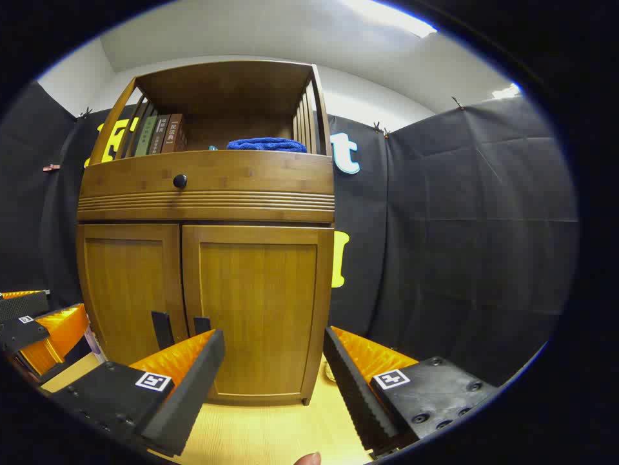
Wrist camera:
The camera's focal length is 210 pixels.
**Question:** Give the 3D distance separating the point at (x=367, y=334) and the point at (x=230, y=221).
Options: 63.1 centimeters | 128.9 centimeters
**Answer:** 128.9 centimeters

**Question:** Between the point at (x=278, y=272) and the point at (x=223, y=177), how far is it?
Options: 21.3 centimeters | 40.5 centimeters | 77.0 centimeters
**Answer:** 21.3 centimeters

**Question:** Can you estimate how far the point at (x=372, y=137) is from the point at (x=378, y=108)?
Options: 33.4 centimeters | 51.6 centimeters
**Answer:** 51.6 centimeters

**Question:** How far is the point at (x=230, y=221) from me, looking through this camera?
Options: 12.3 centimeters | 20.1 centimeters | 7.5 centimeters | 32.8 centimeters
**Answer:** 32.8 centimeters

